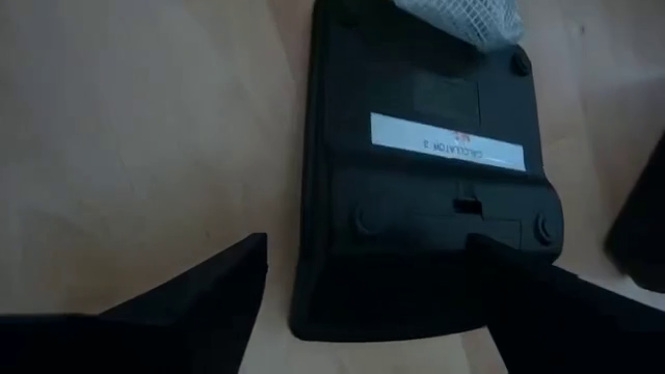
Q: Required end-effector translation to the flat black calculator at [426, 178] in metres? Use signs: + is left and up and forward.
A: -0.022, 0.017, 0.018
